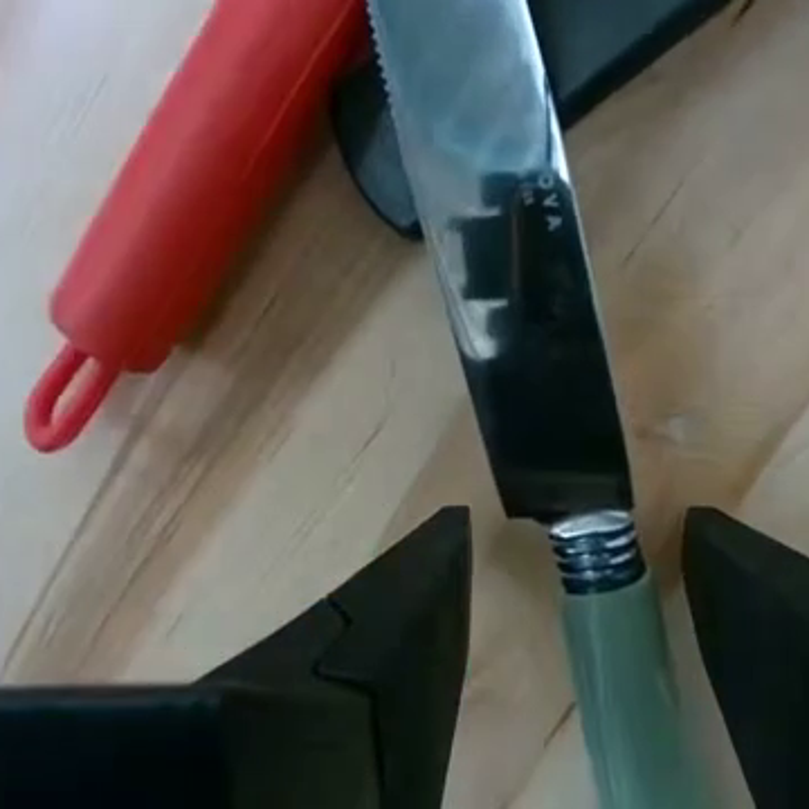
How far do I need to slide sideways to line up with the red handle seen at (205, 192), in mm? left 52
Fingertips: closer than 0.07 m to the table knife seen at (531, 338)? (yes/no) Yes.
